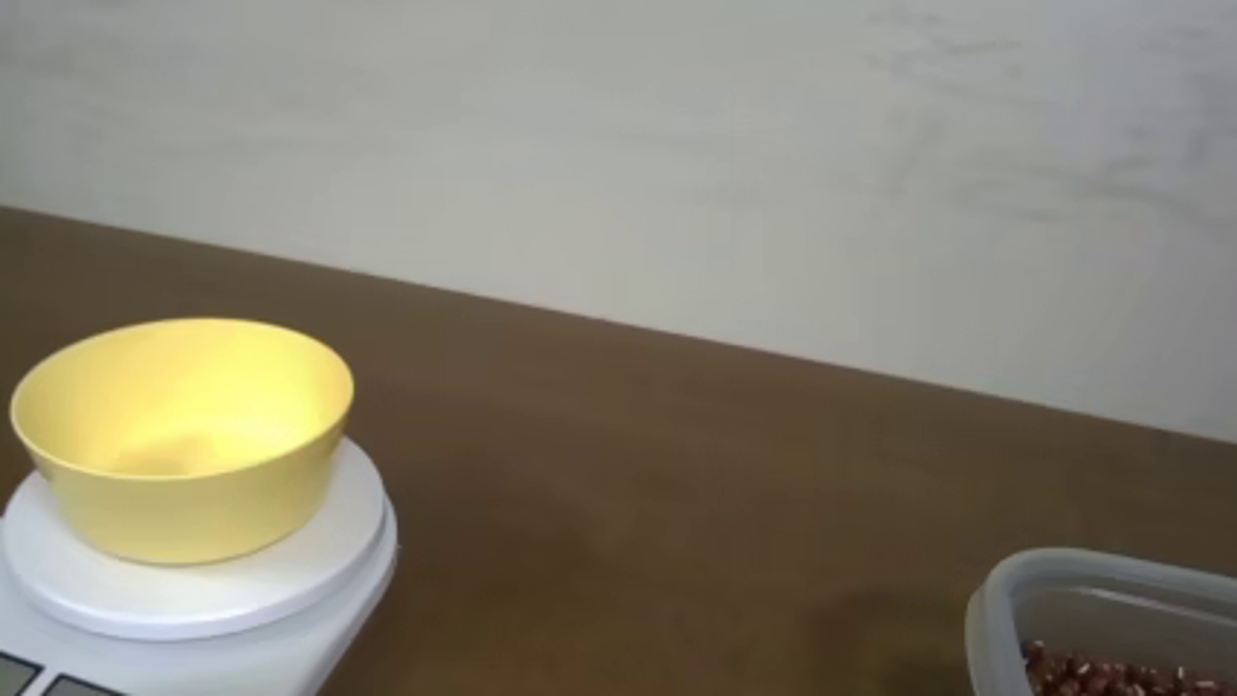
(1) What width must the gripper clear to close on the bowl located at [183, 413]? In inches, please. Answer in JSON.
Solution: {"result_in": 4.3}
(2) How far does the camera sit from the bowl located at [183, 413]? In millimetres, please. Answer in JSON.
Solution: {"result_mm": 394}
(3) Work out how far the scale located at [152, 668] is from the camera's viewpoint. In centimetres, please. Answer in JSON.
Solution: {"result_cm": 30.6}
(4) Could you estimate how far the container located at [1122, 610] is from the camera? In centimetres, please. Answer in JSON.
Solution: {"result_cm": 29.8}
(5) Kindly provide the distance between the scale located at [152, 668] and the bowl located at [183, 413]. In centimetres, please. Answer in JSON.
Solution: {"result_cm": 12.3}
